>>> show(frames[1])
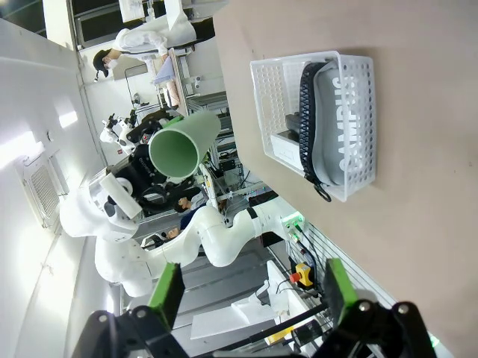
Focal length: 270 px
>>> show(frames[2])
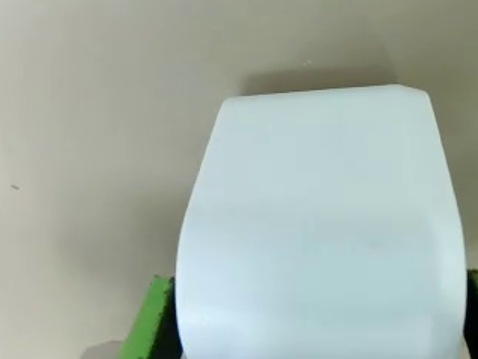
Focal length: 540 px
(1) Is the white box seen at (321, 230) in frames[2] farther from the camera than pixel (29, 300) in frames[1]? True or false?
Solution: false
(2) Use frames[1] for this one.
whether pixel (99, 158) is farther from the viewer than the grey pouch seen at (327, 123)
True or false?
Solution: true
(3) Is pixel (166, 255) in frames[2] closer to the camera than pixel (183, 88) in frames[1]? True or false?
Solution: true
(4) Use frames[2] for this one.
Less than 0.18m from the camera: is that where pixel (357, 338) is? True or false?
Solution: true
